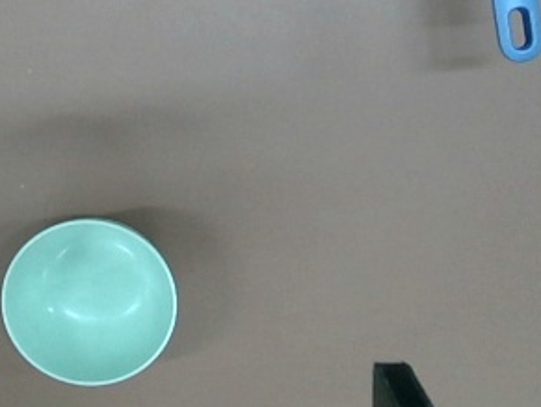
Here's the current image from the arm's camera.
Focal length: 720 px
Which would the camera see as farther away: the point at (142,26) or the point at (211,385)?

the point at (211,385)

Looking at this photo, what's the depth of the point at (209,108)? Write numbers in words.

five hundred seventy-eight millimetres

Say the depth of the point at (428,365). Write numbers in words.

six hundred fifty-four millimetres

I'd like the distance from the camera to the point at (151,225). Write numbers in words.

six hundred one millimetres

From the camera, how far is the point at (248,248)? Write numbers in words.

six hundred fifteen millimetres

Quick one: depth of the point at (331,212)? Write numbers in words.

six hundred thirteen millimetres

Between the point at (248,248) and the point at (151,225), how far is it? Write numbers in words.

eighty-three millimetres

